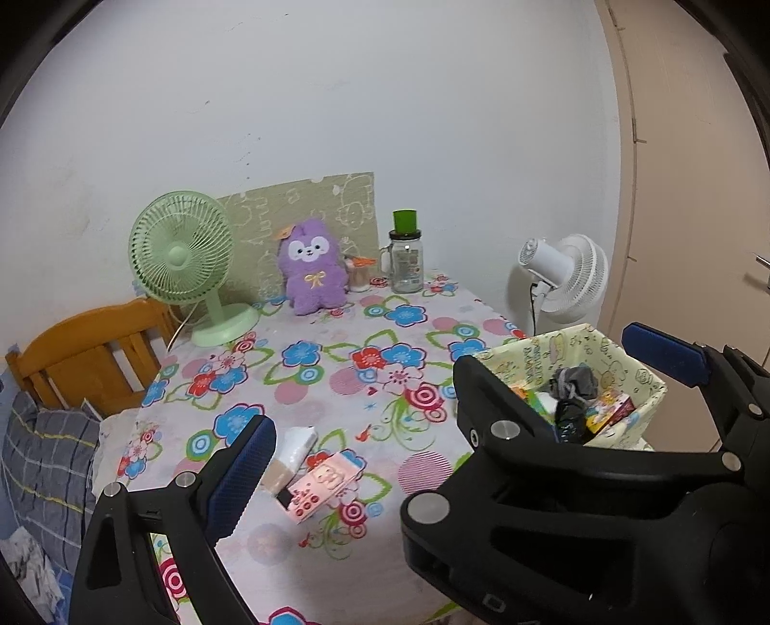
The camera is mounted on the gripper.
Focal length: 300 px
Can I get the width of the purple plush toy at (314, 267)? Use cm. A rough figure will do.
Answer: 14 centimetres
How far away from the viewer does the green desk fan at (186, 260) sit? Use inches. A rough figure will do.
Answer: 16 inches
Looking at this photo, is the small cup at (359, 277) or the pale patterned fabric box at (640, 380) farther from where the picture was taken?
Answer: the small cup
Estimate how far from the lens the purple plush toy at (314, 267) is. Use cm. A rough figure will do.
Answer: 60 centimetres
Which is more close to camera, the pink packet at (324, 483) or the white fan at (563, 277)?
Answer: the pink packet
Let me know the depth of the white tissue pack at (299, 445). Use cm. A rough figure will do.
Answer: 31 centimetres
